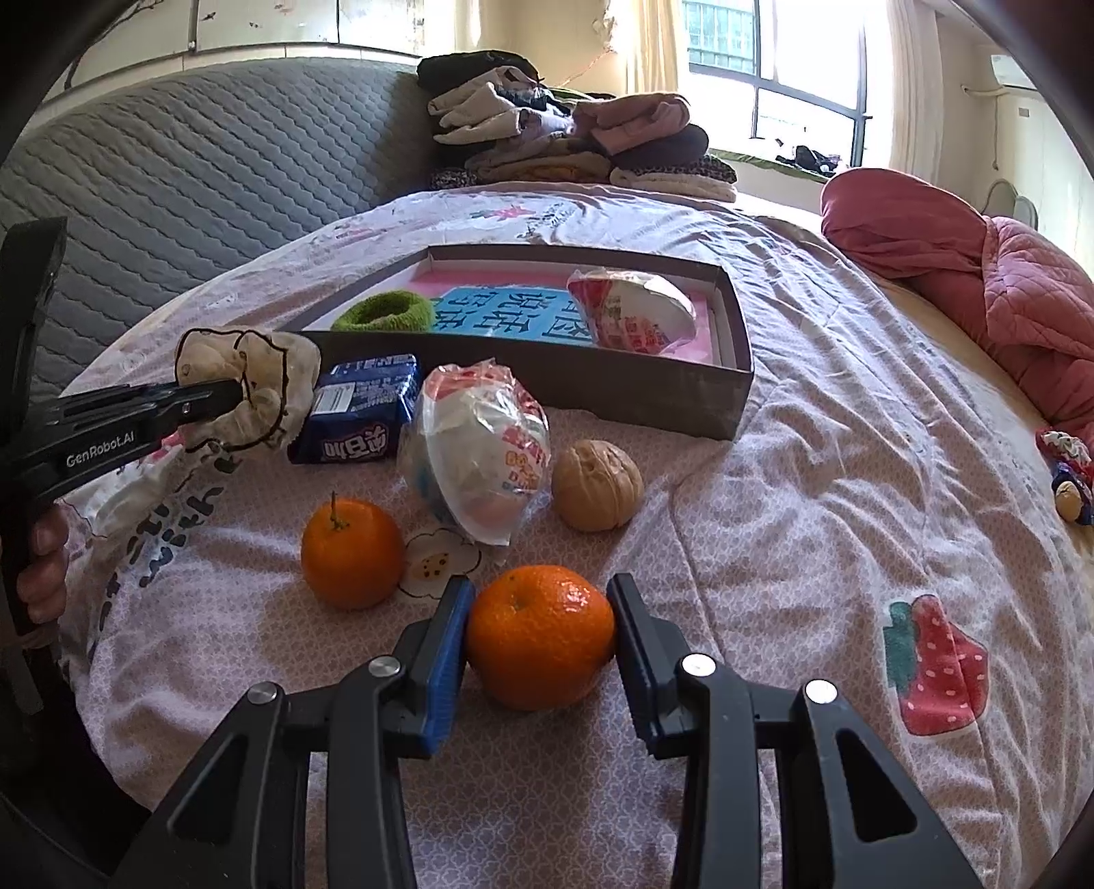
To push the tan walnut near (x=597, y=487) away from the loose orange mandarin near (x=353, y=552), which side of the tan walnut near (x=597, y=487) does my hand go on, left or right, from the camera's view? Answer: left
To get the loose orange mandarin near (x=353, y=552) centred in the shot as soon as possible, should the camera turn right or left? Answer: left
